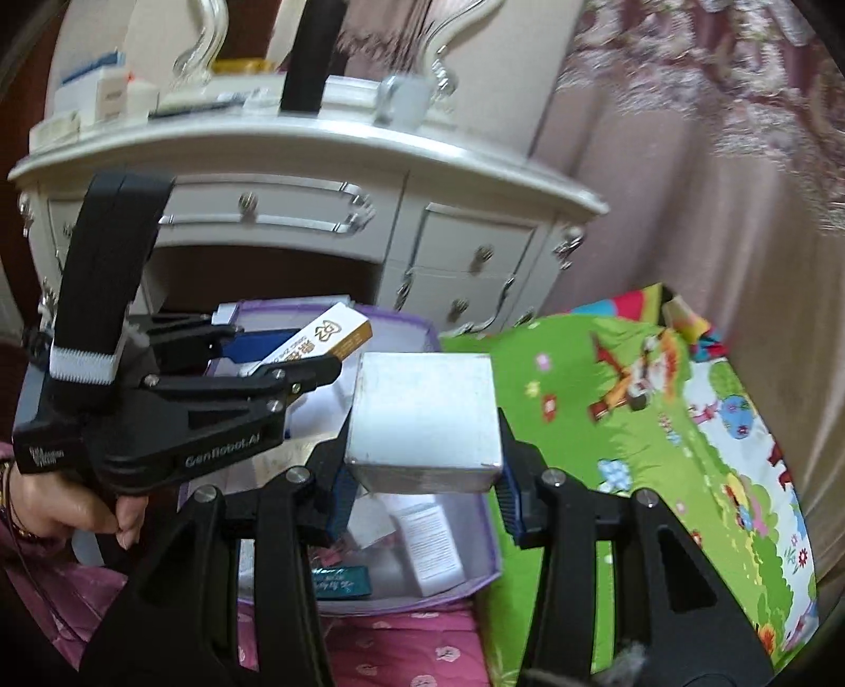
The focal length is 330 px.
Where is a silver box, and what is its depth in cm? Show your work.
Position in the image: (425, 418)
Edge pixels: (349, 423), (498, 423)
Apparent size = 498 - 349 = 149 px
True size: about 4.4 cm
Depth = focal length * true size / apparent size = 330 * 4.4 / 149 = 9.7 cm
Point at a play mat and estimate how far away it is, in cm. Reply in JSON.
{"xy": [660, 423], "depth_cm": 37.7}
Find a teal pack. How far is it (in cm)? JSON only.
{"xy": [338, 582], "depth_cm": 21.8}
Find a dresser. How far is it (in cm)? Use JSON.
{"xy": [317, 159], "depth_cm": 38.0}
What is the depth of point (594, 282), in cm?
70.8
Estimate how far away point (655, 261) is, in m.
0.57
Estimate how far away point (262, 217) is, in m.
0.42
